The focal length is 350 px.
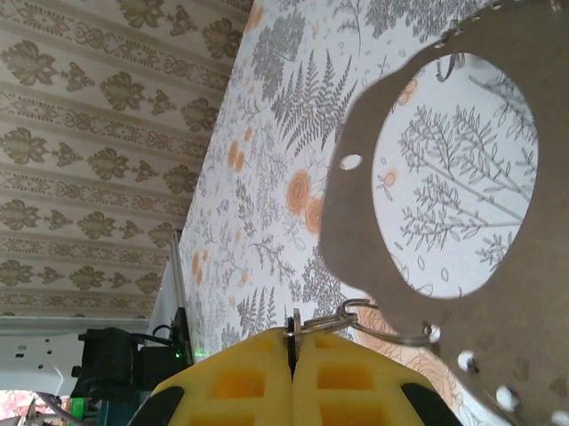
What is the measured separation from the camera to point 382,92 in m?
0.235

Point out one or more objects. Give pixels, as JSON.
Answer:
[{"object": "thin wire ring", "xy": [313, 323]}]

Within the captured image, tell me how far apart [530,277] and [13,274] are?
879 mm

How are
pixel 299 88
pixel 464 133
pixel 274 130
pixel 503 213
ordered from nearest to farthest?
pixel 503 213
pixel 464 133
pixel 299 88
pixel 274 130

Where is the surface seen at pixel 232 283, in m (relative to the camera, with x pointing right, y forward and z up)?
(-0.066, 0.420, -0.086)

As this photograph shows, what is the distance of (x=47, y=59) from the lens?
1.780ft

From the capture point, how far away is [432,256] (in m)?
0.179

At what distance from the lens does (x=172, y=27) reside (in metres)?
0.575

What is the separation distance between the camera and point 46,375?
16.45 inches

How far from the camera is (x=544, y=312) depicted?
13.1cm

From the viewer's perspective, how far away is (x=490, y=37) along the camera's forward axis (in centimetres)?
17.0

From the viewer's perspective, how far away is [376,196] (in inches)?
8.80

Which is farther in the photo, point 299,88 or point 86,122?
point 86,122

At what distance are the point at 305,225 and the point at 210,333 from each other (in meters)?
0.255

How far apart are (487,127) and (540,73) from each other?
2.9 centimetres

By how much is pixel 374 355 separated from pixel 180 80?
2.121 ft

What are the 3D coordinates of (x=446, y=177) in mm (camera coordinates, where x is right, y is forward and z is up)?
(83, 180, 18)

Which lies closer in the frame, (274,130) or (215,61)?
(274,130)
